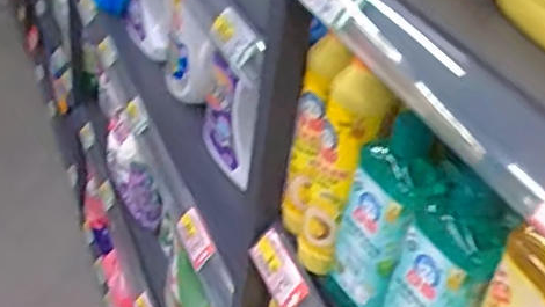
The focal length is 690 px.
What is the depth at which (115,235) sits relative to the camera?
1.586m

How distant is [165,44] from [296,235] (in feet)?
2.333

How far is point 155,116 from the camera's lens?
4.389 ft

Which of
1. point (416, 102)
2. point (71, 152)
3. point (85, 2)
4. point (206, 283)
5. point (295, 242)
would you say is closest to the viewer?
point (416, 102)

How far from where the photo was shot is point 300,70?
24.86 inches

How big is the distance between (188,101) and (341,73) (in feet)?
2.186

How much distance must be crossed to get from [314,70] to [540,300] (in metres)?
0.275

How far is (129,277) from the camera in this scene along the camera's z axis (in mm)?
1672

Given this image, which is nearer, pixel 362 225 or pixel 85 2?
pixel 362 225

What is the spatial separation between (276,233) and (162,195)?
0.698m

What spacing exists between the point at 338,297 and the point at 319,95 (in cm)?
17.8

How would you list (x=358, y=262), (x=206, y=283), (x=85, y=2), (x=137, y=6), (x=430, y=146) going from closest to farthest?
(x=430, y=146), (x=358, y=262), (x=206, y=283), (x=137, y=6), (x=85, y=2)

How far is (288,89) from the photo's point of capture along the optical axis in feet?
2.120

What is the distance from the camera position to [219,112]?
1023mm

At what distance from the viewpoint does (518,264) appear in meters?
0.445

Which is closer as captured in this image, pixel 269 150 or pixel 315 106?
pixel 315 106

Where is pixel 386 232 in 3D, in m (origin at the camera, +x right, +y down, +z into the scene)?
(0.091, 0.063, 0.550)

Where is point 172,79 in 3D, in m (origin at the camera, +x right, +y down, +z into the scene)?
(-0.175, -0.129, 1.202)

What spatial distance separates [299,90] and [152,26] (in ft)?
2.322

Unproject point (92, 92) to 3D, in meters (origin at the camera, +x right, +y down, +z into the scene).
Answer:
(-0.490, -0.167, 1.871)

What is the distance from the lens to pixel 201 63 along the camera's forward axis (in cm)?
111.7

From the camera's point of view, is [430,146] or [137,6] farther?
[137,6]

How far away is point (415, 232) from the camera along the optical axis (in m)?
0.517
